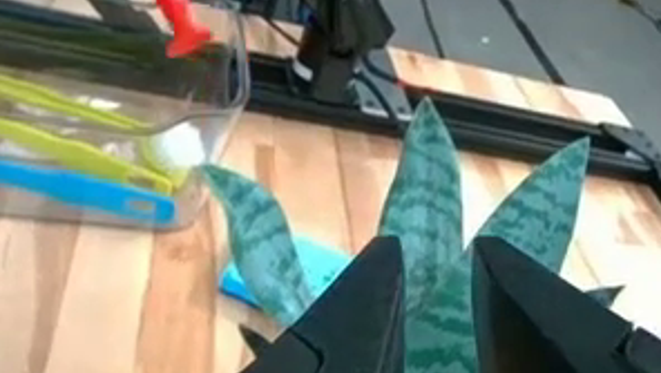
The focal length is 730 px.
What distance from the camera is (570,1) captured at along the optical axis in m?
4.006

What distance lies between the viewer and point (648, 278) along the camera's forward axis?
0.612 meters

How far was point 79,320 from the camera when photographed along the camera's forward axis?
42.3 centimetres

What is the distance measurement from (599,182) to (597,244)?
0.109 m

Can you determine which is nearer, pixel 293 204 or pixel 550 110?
pixel 293 204

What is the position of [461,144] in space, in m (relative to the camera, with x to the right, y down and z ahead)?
(0.126, -0.041, 0.687)

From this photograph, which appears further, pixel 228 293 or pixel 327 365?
pixel 228 293

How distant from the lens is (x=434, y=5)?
10.903 feet

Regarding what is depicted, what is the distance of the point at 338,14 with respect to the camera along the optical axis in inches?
23.22

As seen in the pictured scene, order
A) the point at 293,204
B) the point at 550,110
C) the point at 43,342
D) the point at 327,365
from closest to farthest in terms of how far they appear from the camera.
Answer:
the point at 327,365, the point at 43,342, the point at 293,204, the point at 550,110

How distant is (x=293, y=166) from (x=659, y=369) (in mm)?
536

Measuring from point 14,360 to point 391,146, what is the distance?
0.370 m

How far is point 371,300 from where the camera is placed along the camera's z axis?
8.3 centimetres

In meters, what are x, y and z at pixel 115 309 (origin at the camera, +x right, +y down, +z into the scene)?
(-0.124, 0.071, 0.436)

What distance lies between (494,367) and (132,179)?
0.395m

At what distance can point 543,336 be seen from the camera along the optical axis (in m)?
0.073

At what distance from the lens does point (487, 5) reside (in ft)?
11.616

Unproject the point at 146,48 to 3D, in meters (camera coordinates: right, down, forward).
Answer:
(-0.150, -0.115, 0.606)

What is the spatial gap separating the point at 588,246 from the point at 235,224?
51.0cm

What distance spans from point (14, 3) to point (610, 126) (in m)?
0.589

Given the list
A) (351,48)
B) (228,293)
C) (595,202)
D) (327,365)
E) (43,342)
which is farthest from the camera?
(595,202)

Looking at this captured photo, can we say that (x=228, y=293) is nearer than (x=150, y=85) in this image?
Yes

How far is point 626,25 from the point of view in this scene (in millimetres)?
3939
